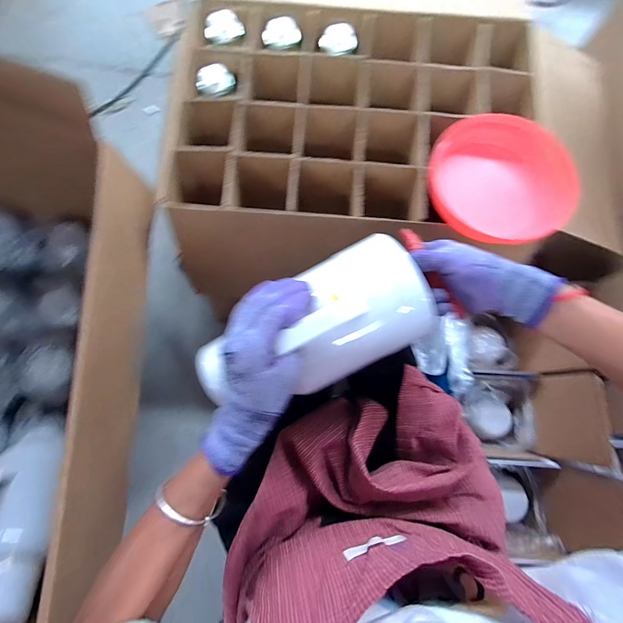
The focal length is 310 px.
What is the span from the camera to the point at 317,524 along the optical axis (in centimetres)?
39.3

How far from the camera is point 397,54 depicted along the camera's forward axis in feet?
2.09

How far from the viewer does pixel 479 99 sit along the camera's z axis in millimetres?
591

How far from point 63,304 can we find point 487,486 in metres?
0.85

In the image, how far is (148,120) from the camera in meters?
1.08

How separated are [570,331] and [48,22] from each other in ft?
6.62

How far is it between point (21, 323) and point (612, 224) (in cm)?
125.4

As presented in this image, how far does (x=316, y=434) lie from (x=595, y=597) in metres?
0.27

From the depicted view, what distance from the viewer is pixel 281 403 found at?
0.27m

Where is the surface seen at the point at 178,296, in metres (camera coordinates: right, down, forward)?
(-0.394, -0.046, 0.909)

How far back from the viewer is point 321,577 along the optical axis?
280 millimetres

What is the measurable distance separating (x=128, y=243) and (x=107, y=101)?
0.92 m

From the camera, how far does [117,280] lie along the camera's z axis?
0.49 m

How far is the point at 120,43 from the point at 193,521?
63.56 inches

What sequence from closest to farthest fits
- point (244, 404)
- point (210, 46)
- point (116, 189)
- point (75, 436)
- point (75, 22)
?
point (244, 404), point (75, 436), point (116, 189), point (210, 46), point (75, 22)

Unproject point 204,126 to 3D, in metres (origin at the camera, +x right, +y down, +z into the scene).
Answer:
(-0.219, -0.378, 0.626)

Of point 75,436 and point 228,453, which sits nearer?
point 228,453

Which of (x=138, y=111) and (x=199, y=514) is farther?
(x=138, y=111)

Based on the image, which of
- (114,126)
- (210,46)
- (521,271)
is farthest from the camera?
(114,126)

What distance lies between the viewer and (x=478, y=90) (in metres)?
0.59

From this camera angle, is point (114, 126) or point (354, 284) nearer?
point (354, 284)

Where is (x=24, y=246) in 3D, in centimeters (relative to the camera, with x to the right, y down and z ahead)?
(-61.5, -13.8, 65.7)

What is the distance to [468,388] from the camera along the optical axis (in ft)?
1.79
